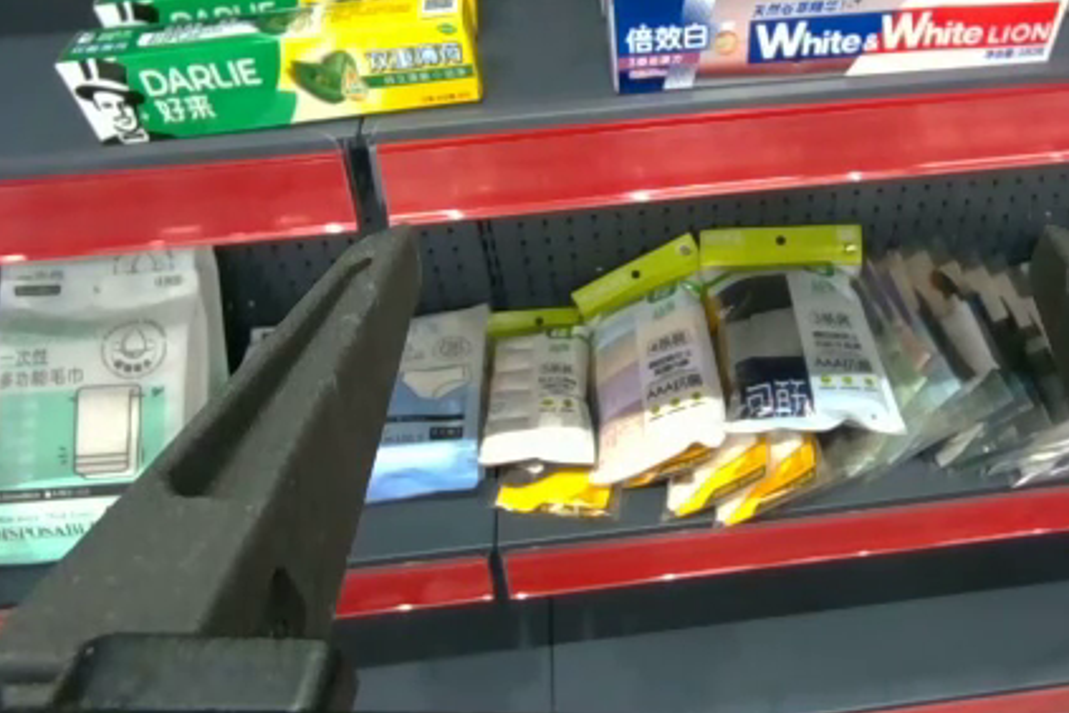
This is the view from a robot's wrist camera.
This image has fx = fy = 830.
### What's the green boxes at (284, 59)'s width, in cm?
~5.0 cm

